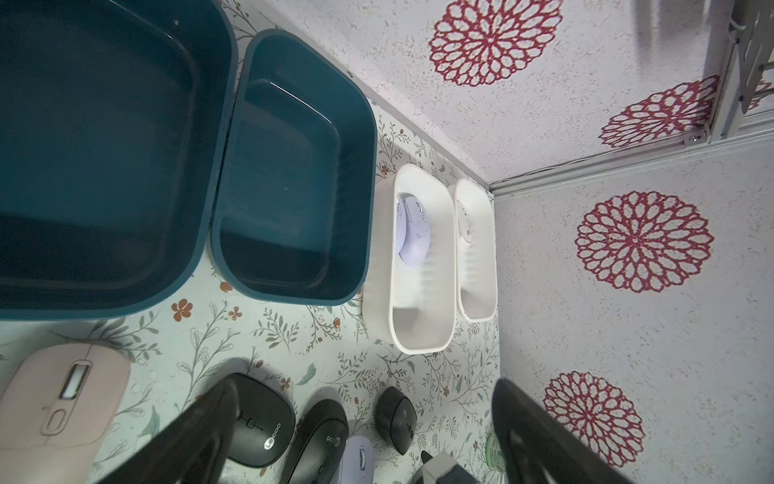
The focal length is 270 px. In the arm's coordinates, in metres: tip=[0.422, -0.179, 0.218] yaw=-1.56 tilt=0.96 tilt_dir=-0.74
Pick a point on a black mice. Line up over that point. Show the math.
Black mice: at (264, 427)
Going straight down, the gripper lands at: (205, 330)
Error right in the picture ≈ -0.029 m, after correcting for the viewing angle (in raw pixels, the point is right of the landing spot)
Error up in the picture ≈ -0.007 m
Picture right, in the arm's axes = (cos(yaw), sin(yaw)) = (cos(-1.56), sin(-1.56)) = (0.011, -1.000)
Picture up, in the arm's axes = (-sin(yaw), cos(yaw)) = (1.000, 0.011)
Move = error right · picture right + error up · picture up = -0.029 · (0.011, -1.000) + (-0.007) · (1.000, 0.011) = (-0.007, 0.029) m
Goal = tip + move = (0.422, -0.179) + (-0.007, 0.029) = (0.415, -0.150) m
Distance to move = √((-0.007)² + 0.029²) = 0.030 m
Already lined up (within 0.02 m)? 0.030 ≥ 0.02, so no
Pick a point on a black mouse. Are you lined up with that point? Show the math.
Black mouse: at (393, 414)
Going straight down, the gripper lands at: (205, 330)
Error right in the picture ≈ 0.227 m
Error up in the picture ≈ -0.122 m
Picture right, in the arm's axes = (cos(yaw), sin(yaw)) = (cos(-1.56), sin(-1.56)) = (0.011, -1.000)
Picture up, in the arm's axes = (-sin(yaw), cos(yaw)) = (1.000, 0.011)
Move = error right · picture right + error up · picture up = 0.227 · (0.011, -1.000) + (-0.122) · (1.000, 0.011) = (-0.120, -0.228) m
Goal = tip + move = (0.422, -0.179) + (-0.120, -0.228) = (0.302, -0.407) m
Distance to move = √((-0.120)² + (-0.228)²) = 0.258 m
Lined up (within 0.02 m)? 0.258 ≥ 0.02, so no
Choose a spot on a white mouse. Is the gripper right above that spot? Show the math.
White mouse: at (63, 394)
Going straight down, the gripper lands at: (205, 330)
Error right in the picture ≈ -0.083 m
Error up in the picture ≈ -0.025 m
Picture right, in the arm's axes = (cos(yaw), sin(yaw)) = (cos(-1.56), sin(-1.56)) = (0.011, -1.000)
Picture up, in the arm's axes = (-sin(yaw), cos(yaw)) = (1.000, 0.011)
Move = error right · picture right + error up · picture up = -0.083 · (0.011, -1.000) + (-0.025) · (1.000, 0.011) = (-0.026, 0.083) m
Goal = tip + move = (0.422, -0.179) + (-0.026, 0.083) = (0.396, -0.096) m
Distance to move = √((-0.026)² + 0.083²) = 0.087 m
Lined up (within 0.02 m)? 0.087 ≥ 0.02, so no
